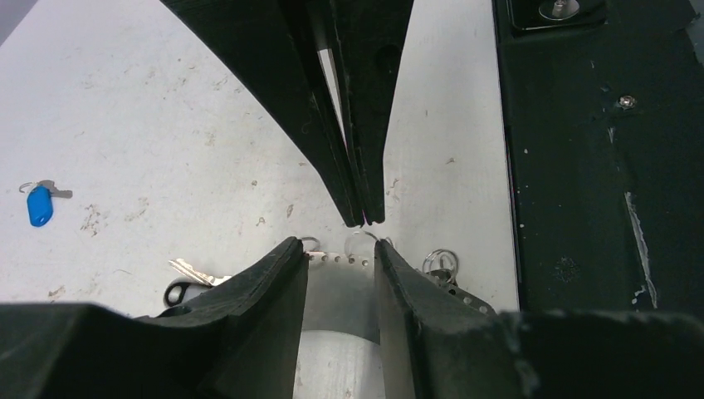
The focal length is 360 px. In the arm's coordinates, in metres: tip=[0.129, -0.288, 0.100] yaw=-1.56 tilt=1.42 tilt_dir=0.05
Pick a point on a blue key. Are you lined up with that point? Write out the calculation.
Blue key: at (40, 207)
Where the gripper would land if lowered vertically: (376, 302)
Gap right in the image ≈ -0.323 m
Gap up in the image ≈ 0.103 m
Image right, in the arm's axes = (cos(yaw), sin(yaw)) = (cos(-1.56), sin(-1.56)) = (0.011, -1.000)
Image up, in the arm's axes = (-sin(yaw), cos(yaw)) = (1.000, 0.011)
Move = gap right × image right + gap up × image up = -0.323 × (0.011, -1.000) + 0.103 × (1.000, 0.011) = (0.099, 0.324) m
Goal = tip + move = (0.129, -0.288) + (0.099, 0.324) = (0.228, 0.036) m
Length of the move = √(0.099² + 0.324²) = 0.339 m
Lined up (within 0.02 m)? 0.339 ≥ 0.02, so no
